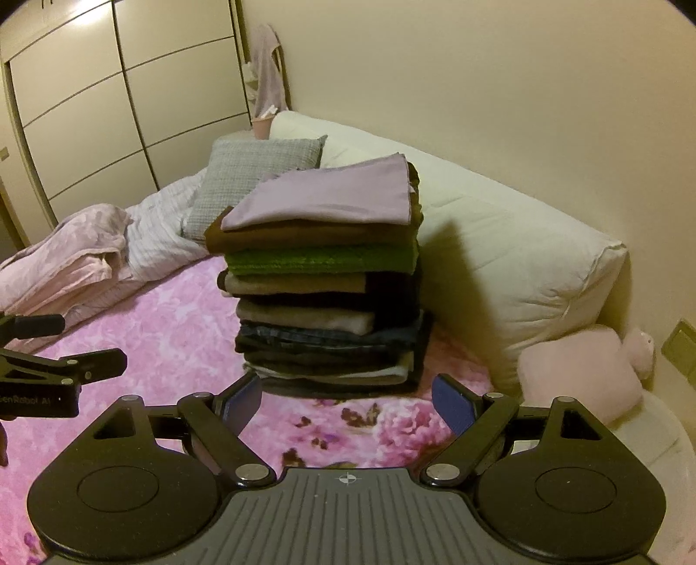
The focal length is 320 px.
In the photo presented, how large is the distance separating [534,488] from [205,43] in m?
2.48

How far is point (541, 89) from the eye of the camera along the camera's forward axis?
42.5cm

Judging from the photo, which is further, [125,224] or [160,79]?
[160,79]

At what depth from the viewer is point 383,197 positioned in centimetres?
42.1

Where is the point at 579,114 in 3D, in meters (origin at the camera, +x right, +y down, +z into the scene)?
(0.405, -0.322, 0.382)

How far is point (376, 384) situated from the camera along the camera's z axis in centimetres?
54.8

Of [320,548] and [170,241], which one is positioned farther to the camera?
[170,241]

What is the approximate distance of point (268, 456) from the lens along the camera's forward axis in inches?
20.03

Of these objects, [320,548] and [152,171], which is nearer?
[320,548]

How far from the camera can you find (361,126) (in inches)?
40.29

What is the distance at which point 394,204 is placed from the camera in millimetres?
405

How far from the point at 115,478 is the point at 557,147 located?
68.3cm

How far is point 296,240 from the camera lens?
41.9 cm

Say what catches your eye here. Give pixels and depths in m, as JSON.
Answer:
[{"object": "small pink pillow", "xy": [578, 378], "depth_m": 0.427}, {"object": "pink rose-patterned bed cover", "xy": [165, 347], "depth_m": 0.742}, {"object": "lilac garment", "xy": [330, 195], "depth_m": 0.436}]

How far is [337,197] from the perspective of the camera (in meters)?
0.43

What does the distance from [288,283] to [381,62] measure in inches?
29.96

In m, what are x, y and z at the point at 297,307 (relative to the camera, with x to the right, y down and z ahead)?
(-0.073, 0.009, 0.513)

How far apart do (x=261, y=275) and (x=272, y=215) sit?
0.11 m
